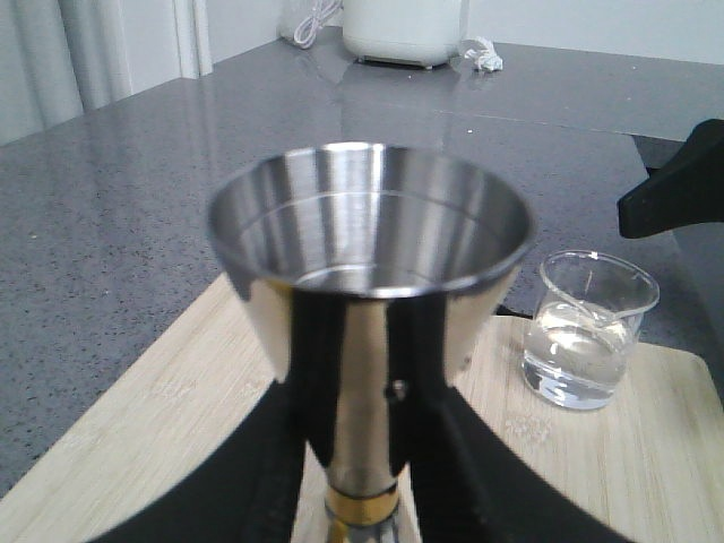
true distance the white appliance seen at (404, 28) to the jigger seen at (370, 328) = 942 mm
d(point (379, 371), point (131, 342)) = 277 mm
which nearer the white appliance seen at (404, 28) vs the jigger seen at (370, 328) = the jigger
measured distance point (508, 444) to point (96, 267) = 286 mm
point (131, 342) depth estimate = 315 mm
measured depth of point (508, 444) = 246 mm
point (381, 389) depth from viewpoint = 77 mm
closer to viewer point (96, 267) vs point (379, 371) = point (379, 371)
